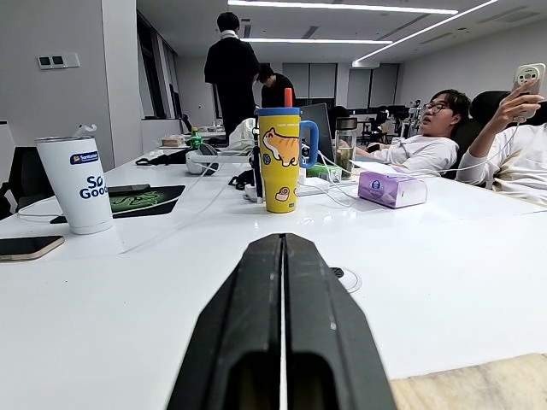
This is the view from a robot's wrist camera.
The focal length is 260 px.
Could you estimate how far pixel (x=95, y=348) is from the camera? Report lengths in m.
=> 0.231
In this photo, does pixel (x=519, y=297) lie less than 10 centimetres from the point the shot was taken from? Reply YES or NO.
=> NO.
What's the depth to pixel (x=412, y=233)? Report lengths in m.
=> 0.437
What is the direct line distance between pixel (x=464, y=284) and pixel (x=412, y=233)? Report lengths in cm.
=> 14.5
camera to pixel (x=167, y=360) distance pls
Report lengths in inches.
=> 8.6
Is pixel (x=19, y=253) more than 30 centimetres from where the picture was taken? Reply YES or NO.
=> YES.
